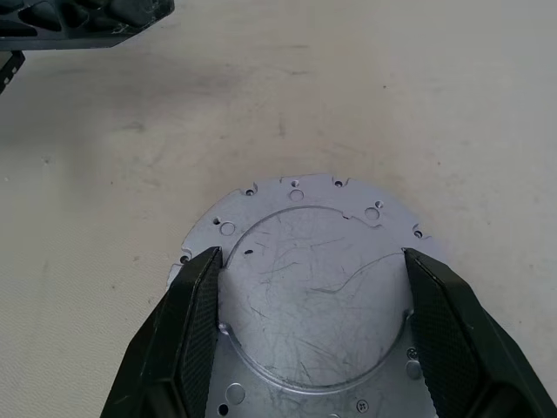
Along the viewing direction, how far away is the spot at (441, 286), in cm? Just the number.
7.9

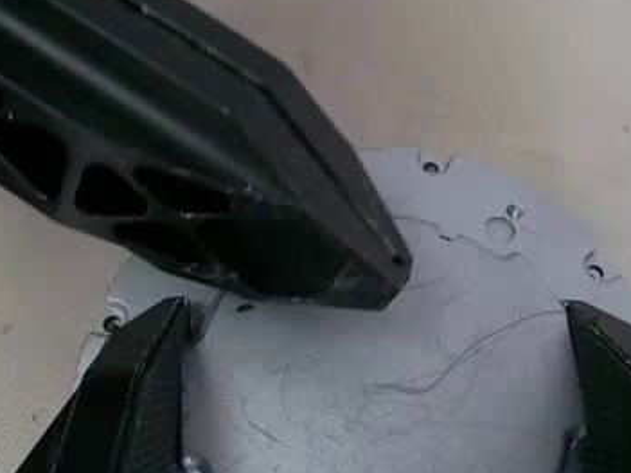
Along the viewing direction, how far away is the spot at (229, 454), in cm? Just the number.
9.4

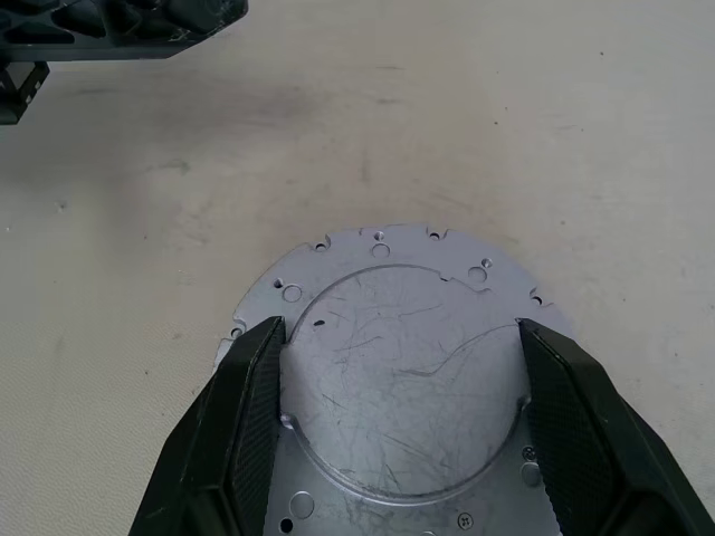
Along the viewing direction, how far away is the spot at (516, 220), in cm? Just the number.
15.5

